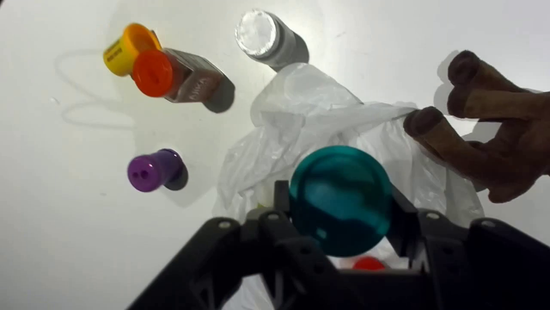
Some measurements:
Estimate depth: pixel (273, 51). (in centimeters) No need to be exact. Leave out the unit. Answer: 30
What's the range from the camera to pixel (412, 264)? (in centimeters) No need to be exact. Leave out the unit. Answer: 12
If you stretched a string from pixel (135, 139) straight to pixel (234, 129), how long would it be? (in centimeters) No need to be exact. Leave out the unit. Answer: 15
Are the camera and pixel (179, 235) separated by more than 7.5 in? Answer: yes
